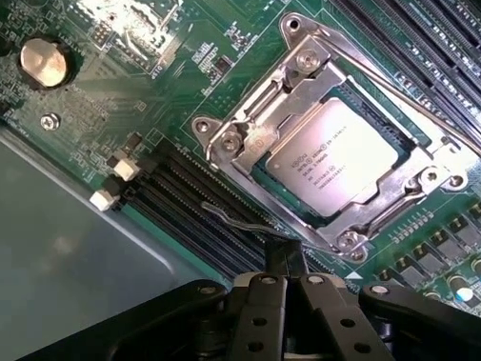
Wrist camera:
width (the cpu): 1.7 inches.
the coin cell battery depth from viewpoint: 6.0 inches.
